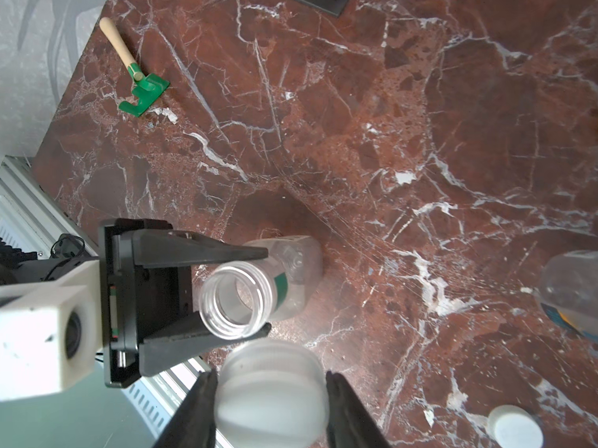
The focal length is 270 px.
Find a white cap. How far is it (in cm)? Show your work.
Location: (513, 429)
Endpoints: (499, 445), (531, 416)
Size in the image = √((531 - 499)² + (445 - 416)²) = 43 px
Real size ≈ 4.0 cm
Depth = focal length · real size / size in the image = 270 · 4.0 / 43 = 25.1 cm
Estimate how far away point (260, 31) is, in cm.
36.1
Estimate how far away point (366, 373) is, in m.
0.31
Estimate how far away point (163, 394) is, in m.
0.40
